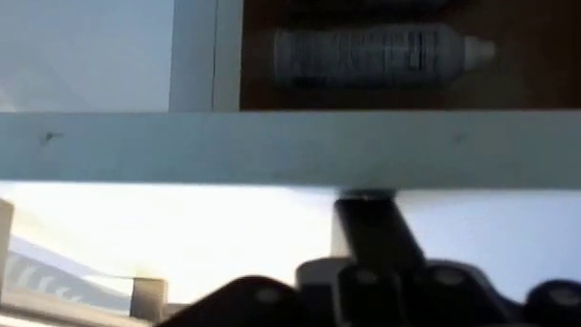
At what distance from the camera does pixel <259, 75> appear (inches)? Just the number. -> 22.1
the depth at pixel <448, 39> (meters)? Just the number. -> 0.622
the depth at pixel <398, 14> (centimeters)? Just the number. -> 72.4
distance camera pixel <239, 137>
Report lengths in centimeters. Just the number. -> 16.4
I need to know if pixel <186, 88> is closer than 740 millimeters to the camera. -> yes
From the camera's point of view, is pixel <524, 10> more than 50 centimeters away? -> yes
